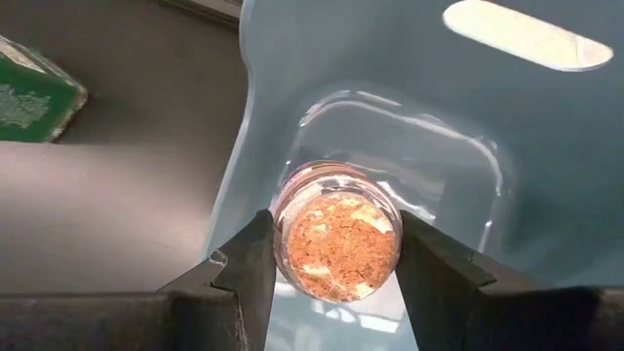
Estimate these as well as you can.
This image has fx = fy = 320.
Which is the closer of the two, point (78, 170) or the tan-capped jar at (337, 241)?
The tan-capped jar at (337, 241).
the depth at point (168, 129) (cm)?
21 cm.
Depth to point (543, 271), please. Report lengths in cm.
17 cm.
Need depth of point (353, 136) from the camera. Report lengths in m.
0.21 m.
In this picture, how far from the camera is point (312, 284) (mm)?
92 mm.
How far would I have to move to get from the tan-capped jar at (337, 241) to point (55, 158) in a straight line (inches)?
8 in.
